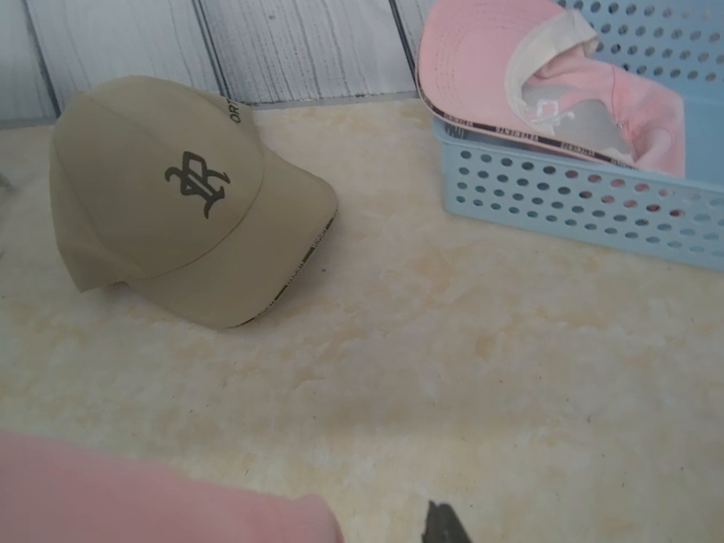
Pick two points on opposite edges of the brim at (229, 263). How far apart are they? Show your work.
True span ≈ 16.3 cm
Endpoints: (178, 315), (317, 177)
Span in the image = √((317 − 178)² + (315 − 177)²) = 196 px
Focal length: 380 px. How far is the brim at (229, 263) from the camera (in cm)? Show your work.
Depth = focal length × true span ÷ span in the image = 380 × 16.3 ÷ 196 = 31.6 cm
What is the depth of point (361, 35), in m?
0.390
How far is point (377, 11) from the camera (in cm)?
37.2
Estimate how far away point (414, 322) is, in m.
0.295
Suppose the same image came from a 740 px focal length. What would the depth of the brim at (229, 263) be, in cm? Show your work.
Depth = focal length × true span ÷ span in the image = 740 × 16.3 ÷ 196 = 61.5 cm
